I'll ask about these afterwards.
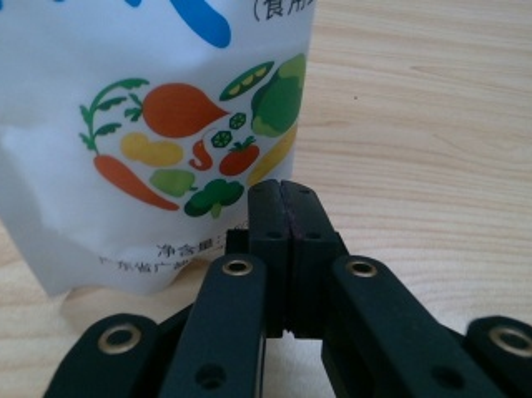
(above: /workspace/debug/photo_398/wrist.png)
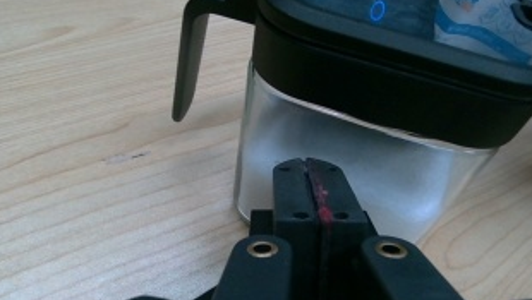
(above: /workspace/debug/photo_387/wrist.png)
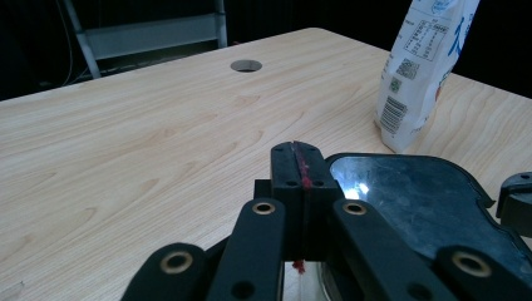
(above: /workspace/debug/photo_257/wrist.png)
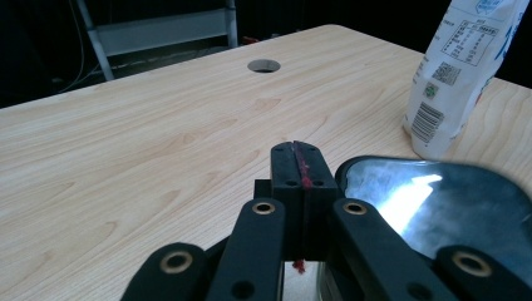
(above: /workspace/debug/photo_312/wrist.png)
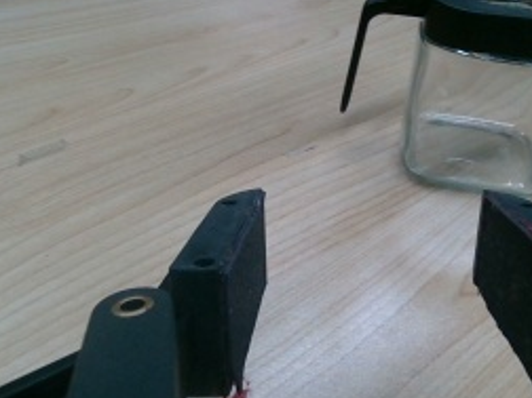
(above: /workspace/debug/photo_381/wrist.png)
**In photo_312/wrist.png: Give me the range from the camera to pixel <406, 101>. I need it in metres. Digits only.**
0.343

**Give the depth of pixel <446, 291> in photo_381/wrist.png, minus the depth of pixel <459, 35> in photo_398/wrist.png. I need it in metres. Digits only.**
-0.092

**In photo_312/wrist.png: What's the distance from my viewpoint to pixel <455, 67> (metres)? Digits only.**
0.220

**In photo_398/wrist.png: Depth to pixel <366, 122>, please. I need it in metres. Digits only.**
0.191

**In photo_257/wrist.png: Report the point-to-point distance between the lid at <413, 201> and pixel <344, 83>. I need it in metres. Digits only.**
0.320

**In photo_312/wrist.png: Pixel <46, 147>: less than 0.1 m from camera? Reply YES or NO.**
NO

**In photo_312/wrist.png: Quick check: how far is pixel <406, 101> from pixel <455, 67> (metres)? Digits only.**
0.125

